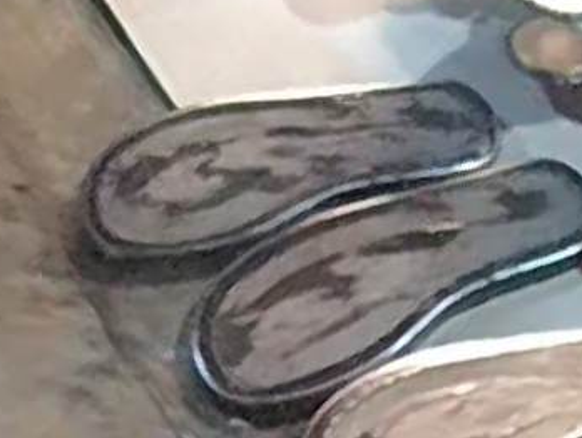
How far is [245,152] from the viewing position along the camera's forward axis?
76.5 cm

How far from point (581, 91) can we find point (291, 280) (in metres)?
0.239

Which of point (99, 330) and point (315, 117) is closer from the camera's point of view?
point (99, 330)

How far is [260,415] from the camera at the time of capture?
2.260 ft

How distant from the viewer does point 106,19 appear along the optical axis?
0.848m

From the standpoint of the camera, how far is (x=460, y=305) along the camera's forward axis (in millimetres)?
719

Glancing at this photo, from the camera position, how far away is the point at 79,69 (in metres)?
0.822

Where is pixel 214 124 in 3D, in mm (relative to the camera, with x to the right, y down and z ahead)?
(-46, -58, 774)

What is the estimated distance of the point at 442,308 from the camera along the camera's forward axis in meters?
0.716

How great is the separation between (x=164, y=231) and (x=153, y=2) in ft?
0.643

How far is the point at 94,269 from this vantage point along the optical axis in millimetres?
722

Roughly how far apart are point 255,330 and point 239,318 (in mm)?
11

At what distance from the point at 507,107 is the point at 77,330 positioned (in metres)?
0.317

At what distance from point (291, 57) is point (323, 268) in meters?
0.182

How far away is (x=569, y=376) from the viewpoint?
682mm

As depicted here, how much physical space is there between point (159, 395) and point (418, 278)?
0.160m

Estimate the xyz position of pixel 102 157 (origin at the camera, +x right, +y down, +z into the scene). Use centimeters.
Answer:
(-11.3, -3.7, 76.4)

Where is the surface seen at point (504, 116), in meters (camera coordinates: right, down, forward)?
(0.139, -0.067, 0.827)

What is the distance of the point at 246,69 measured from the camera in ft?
2.756
